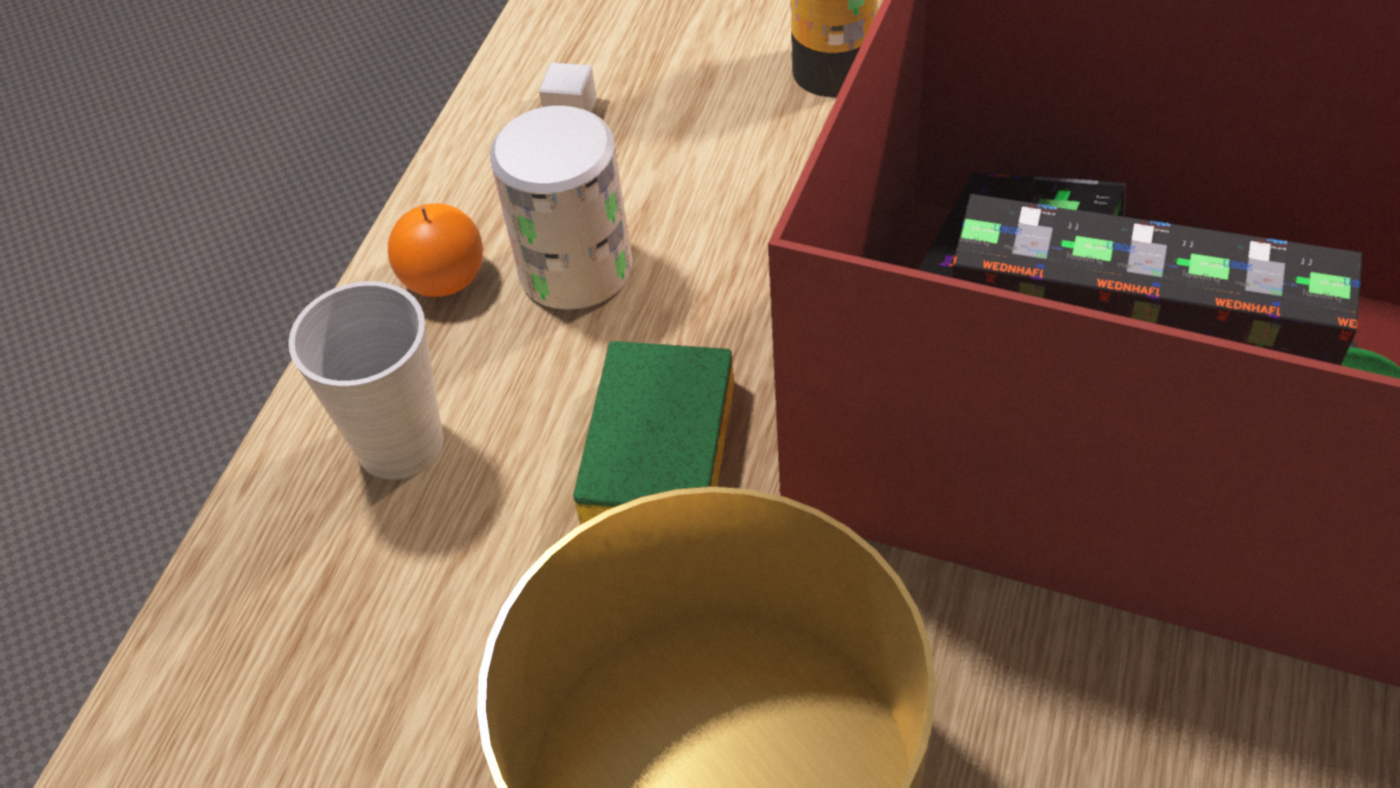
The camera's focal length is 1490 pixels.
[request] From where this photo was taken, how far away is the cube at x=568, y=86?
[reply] 103 cm.
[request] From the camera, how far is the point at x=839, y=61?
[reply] 102 cm.
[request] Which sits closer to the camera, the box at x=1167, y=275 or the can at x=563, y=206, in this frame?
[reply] The box.
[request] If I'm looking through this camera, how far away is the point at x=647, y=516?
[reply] 72 cm.
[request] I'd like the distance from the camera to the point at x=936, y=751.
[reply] 75 cm.
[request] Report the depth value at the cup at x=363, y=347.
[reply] 86 cm.
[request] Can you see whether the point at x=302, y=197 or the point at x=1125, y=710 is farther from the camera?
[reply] The point at x=302, y=197.
